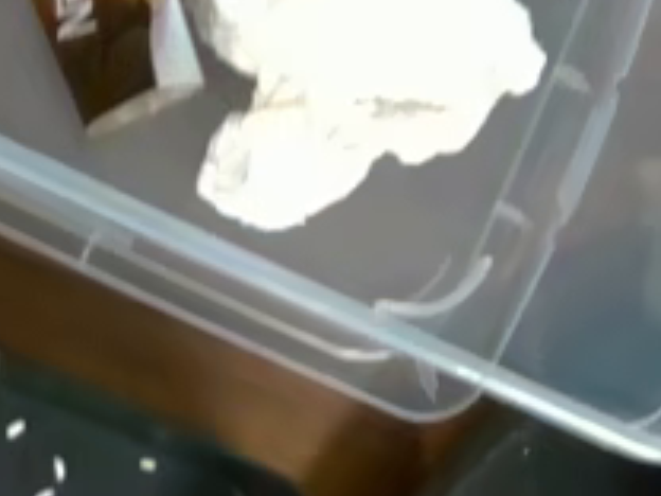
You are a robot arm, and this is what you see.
How far away does the spot at pixel (579, 468) sit from the point where this was shot?
A: 22.1 centimetres B: 31.8 centimetres

B

Please determine how far apart the spot at pixel (560, 109) and the spot at pixel (554, 128) are.

0.6 centimetres

Who's farther from the camera here, the spot at pixel (554, 128) or the spot at pixel (131, 284)?
A: the spot at pixel (131, 284) B: the spot at pixel (554, 128)

B

